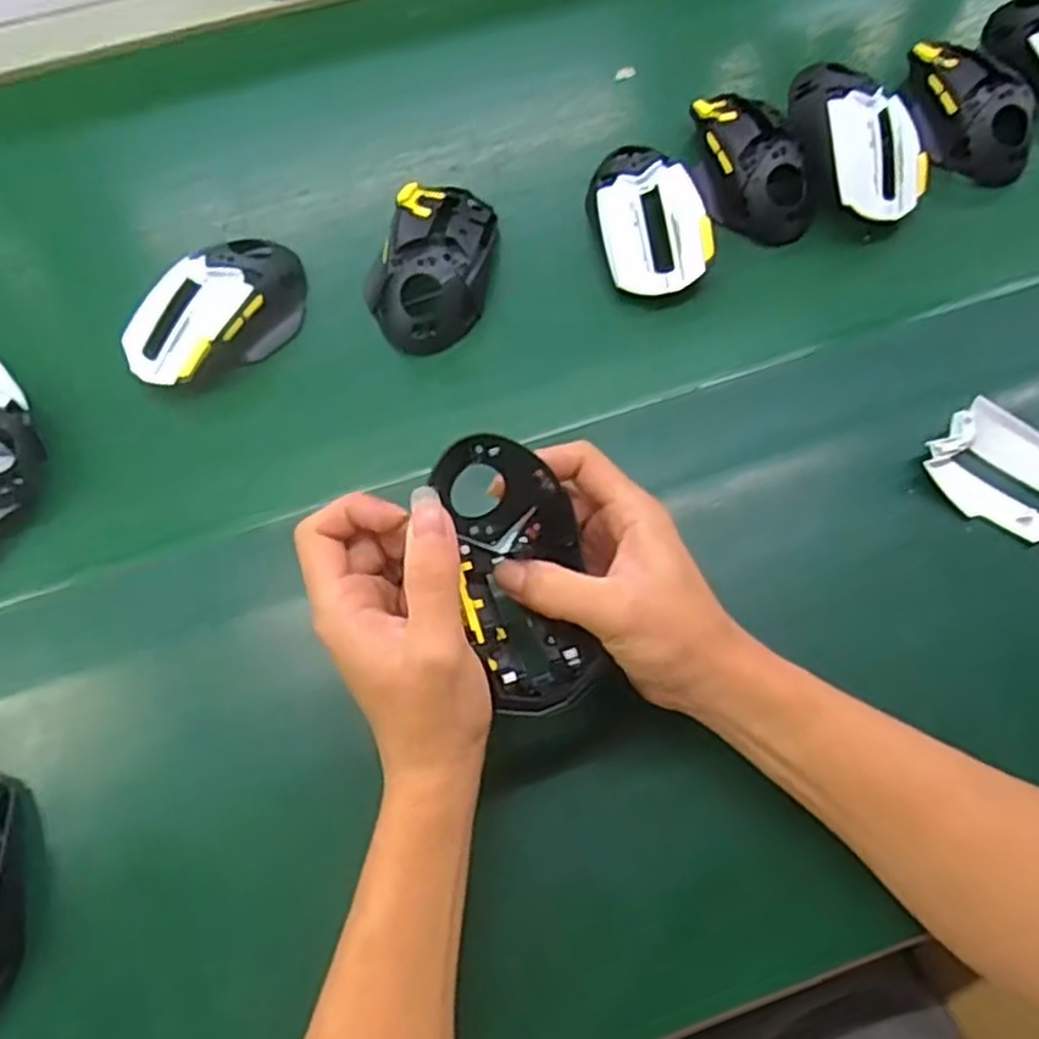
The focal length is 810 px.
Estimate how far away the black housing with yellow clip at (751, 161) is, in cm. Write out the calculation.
Edges: (753, 99), (754, 242)
True size ≈ 9.4 cm
Size in pixels = sqrt((754 - 753)^2 + (242 - 99)^2) = 143 px
Depth = focal length * true size / size in pixels = 810 * 9.4 / 143 = 53.2 cm
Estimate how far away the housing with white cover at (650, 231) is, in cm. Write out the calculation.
Edges: (650, 148), (650, 297)
True size ≈ 9.4 cm
Size in pixels = 297 - 148 = 149 px
Depth = focal length * true size / size in pixels = 810 * 9.4 / 149 = 51.1 cm
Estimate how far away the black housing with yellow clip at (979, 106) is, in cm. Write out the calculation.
Edges: (976, 49), (977, 185)
True size ≈ 9.2 cm
Size in pixels = sqrt((977 - 976)^2 + (185 - 49)^2) = 136 px
Depth = focal length * true size / size in pixels = 810 * 9.2 / 136 = 54.8 cm
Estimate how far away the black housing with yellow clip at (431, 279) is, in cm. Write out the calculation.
Edges: (459, 187), (403, 354)
True size ≈ 10.9 cm
Size in pixels = sqrt((459 - 403)^2 + (354 - 187)^2) = 176 px
Depth = focal length * true size / size in pixels = 810 * 10.9 / 176 = 50.2 cm
